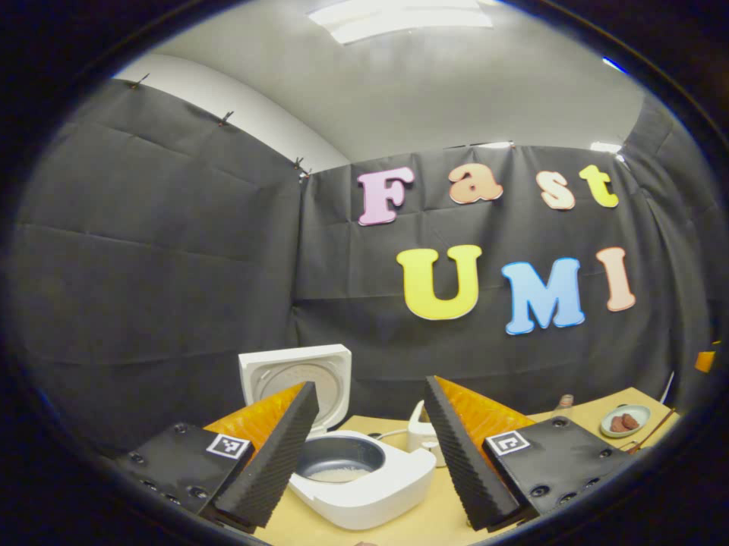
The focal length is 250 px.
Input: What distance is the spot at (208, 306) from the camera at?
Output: 72.6 cm
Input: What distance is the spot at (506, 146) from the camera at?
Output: 92.7 cm
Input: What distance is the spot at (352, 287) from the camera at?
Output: 103.2 cm
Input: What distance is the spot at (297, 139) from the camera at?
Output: 212.6 cm
